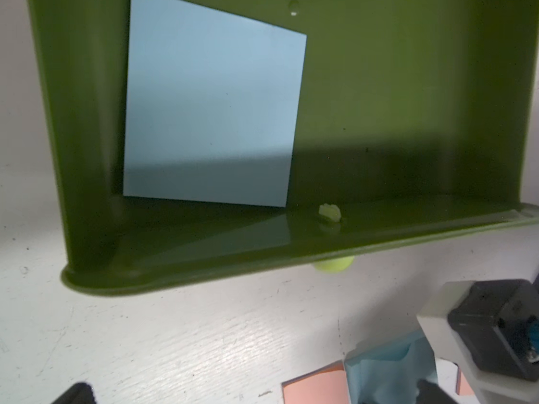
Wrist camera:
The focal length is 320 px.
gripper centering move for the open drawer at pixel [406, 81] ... right by 74 millimeters / up by 71 millimeters
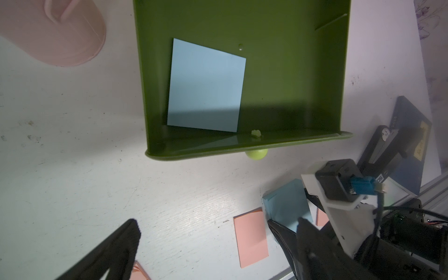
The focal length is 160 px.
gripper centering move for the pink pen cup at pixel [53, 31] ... left by 141 millimeters / up by 104 millimeters
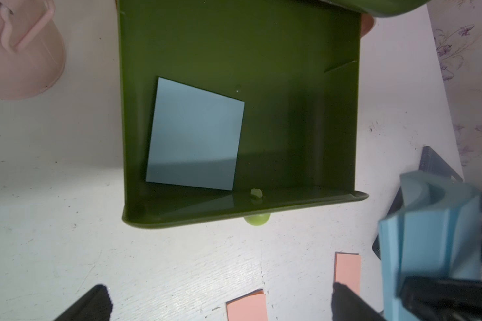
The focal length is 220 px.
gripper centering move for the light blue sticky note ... left by 25 millimeters / up by 30 millimeters
